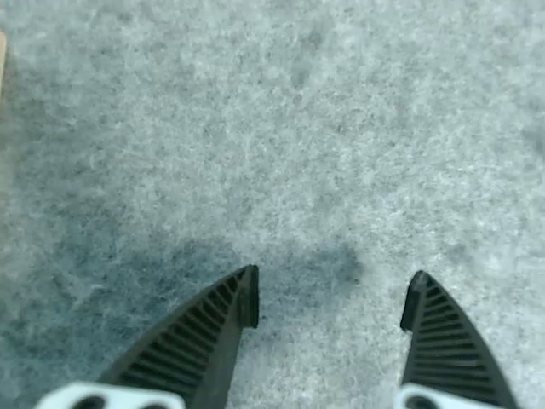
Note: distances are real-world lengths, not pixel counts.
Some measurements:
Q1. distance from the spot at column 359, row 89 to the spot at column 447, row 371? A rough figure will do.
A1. 11 cm

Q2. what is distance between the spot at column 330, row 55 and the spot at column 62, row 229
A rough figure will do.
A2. 13 cm

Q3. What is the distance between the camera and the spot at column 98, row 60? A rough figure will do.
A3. 16 cm

